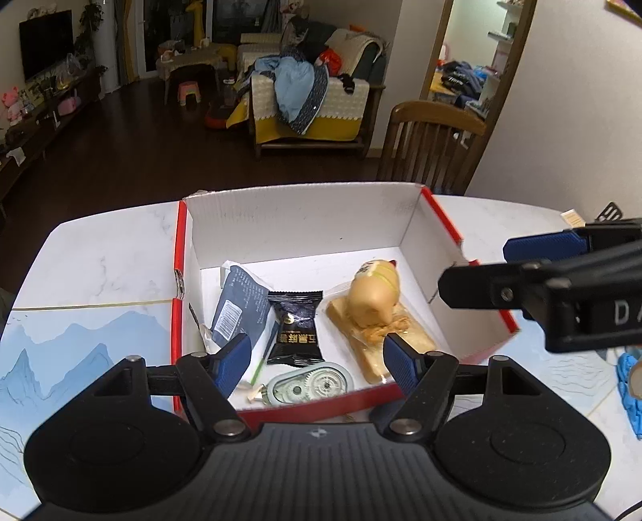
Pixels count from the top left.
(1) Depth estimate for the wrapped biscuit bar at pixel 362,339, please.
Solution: Approximately 280 mm
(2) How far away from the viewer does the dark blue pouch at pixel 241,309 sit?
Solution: Approximately 258 mm
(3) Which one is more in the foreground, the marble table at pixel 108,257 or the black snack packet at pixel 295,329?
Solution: The black snack packet
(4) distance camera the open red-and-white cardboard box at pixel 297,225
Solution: Approximately 339 mm
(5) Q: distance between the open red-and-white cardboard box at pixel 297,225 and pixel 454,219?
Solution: Approximately 303 mm
